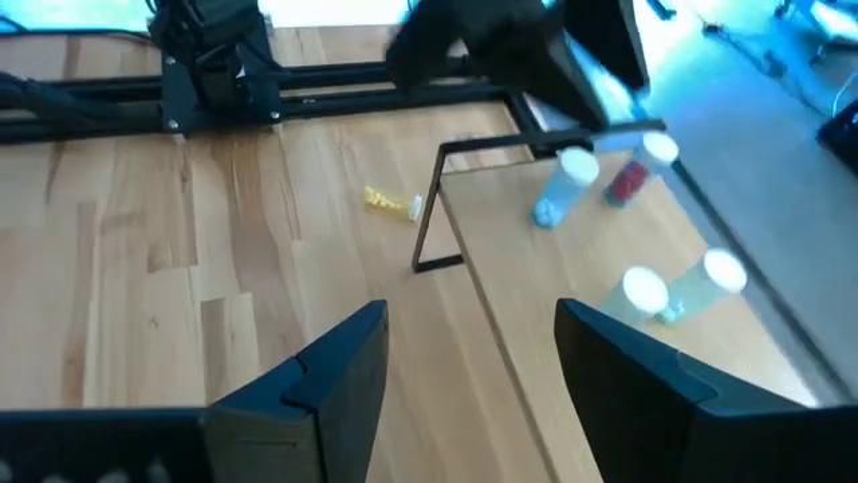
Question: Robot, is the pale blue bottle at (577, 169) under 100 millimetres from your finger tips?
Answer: no

